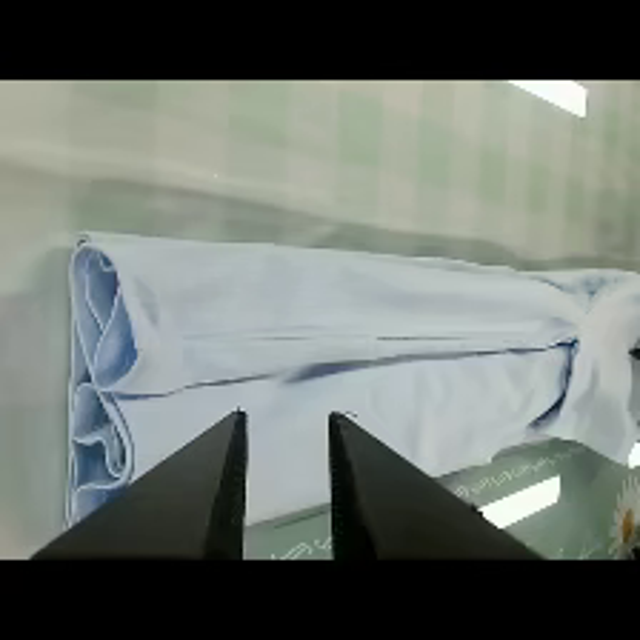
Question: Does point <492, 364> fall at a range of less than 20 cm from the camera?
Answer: no

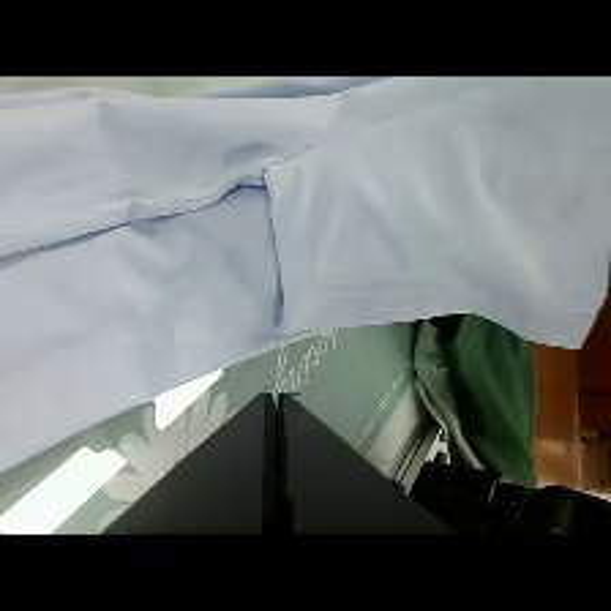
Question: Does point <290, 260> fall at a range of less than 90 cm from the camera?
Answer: yes

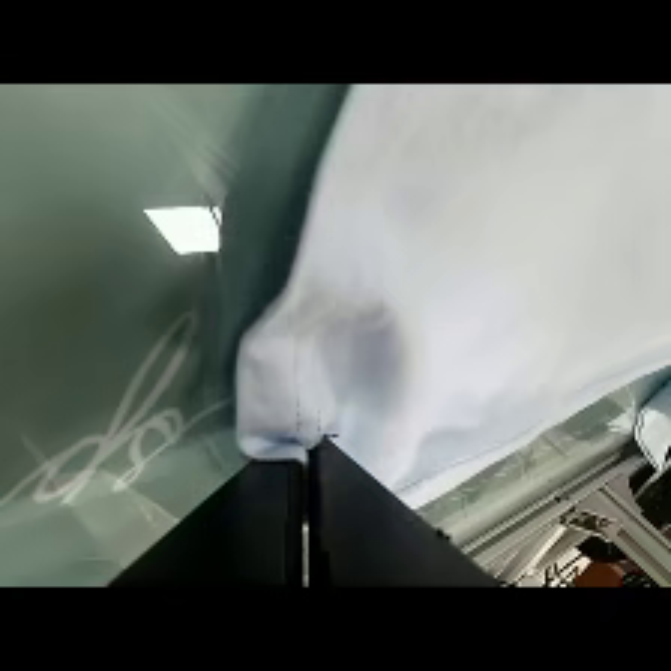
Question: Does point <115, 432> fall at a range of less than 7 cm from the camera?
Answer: no

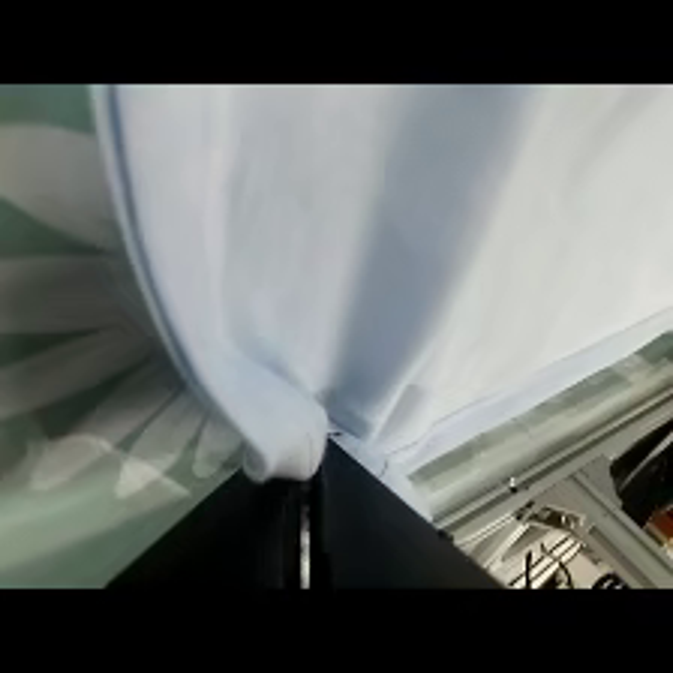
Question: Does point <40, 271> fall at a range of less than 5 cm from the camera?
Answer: no

